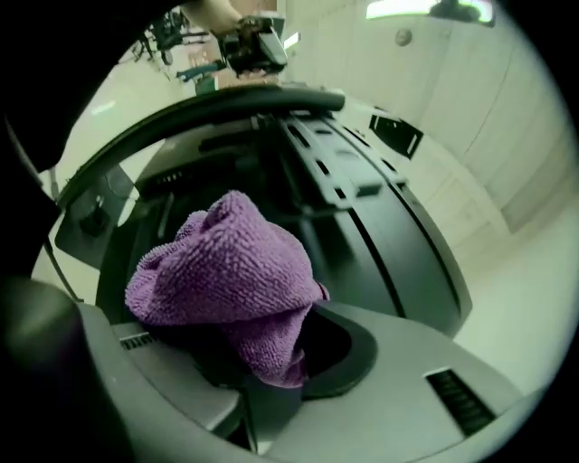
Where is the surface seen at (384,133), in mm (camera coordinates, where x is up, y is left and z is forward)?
(384, -387, 401)

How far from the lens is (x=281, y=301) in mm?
62

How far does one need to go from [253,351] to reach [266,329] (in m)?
0.016

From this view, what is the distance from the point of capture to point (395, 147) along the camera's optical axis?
0.382 m

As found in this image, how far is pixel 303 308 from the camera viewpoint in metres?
0.069

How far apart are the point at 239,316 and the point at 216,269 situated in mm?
26

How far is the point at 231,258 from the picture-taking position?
53 mm

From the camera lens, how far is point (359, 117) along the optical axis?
1.527 m

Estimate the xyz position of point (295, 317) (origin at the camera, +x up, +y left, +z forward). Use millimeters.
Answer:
(-48, -5, 68)

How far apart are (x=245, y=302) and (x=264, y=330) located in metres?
0.023

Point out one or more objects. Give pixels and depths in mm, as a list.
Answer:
- purple cloth [226, 270]: 53 mm

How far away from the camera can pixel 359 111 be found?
4.856 ft

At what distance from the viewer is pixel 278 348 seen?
6.4cm

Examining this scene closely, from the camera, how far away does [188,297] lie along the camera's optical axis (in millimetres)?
51
